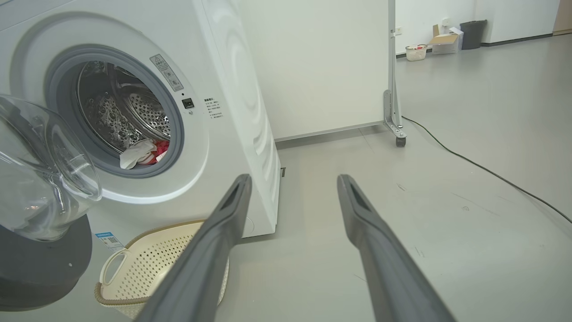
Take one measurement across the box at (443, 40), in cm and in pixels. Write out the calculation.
Actual size ≈ 29.5 cm
Edge pixels: (432, 39), (461, 43)
Size in the image = √((461 - 432)² + (43 - 39)²) = 29 px
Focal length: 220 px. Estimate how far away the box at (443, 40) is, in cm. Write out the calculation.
Depth = focal length · actual size / size in the image = 220 · 29.5 / 29 = 223.8 cm
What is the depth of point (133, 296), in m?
0.531
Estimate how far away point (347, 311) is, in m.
0.461
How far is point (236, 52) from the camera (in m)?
0.566
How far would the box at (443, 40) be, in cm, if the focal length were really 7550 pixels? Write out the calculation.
Depth = focal length · actual size / size in the image = 7550 · 29.5 / 29 = 7680.2 cm
